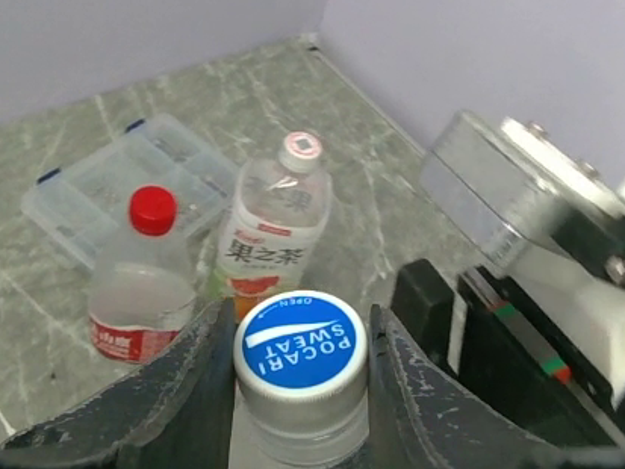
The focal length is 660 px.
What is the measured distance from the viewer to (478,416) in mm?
85

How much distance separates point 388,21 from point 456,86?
13.7 centimetres

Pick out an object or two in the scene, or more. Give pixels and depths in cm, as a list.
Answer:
- blue cap (300, 345): 11.3 cm

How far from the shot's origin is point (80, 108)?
78.3cm

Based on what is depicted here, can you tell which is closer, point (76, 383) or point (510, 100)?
point (76, 383)

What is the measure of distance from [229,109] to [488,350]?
0.701m

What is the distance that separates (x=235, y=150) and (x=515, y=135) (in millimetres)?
665

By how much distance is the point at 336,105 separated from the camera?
921mm

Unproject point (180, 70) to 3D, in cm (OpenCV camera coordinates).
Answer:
(-17.3, -21.7, 87.2)

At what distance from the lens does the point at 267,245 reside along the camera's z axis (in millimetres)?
553

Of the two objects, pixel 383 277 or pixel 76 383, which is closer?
pixel 76 383

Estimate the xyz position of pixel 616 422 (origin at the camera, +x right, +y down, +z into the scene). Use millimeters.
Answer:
(89, 55, 187)

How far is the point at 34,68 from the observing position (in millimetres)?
711

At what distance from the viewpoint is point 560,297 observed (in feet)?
0.595

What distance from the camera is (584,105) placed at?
76.0 cm

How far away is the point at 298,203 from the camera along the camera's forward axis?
53.5 cm

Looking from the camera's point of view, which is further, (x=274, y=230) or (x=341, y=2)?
(x=341, y=2)

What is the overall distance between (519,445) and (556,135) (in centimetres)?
79.4
